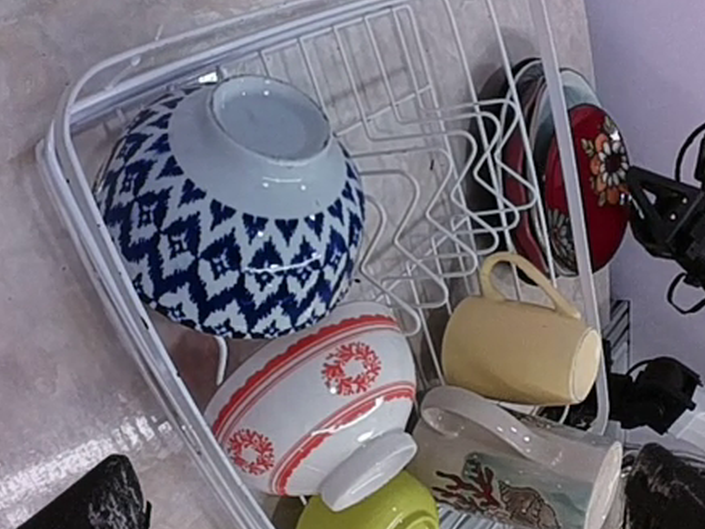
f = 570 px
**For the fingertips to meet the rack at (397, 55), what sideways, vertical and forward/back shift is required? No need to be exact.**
2 cm to the right / 1 cm up / 36 cm forward

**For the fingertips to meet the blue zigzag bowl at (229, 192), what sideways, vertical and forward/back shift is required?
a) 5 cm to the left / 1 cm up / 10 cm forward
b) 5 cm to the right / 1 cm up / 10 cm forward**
a) 5 cm to the left / 1 cm up / 10 cm forward

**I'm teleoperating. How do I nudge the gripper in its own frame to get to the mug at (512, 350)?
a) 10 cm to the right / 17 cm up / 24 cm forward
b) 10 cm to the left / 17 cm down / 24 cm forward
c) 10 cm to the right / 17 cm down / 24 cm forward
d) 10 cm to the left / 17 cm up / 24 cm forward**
c) 10 cm to the right / 17 cm down / 24 cm forward

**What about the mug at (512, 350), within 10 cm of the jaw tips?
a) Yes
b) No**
b) No

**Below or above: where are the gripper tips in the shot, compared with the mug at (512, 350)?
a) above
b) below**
b) below

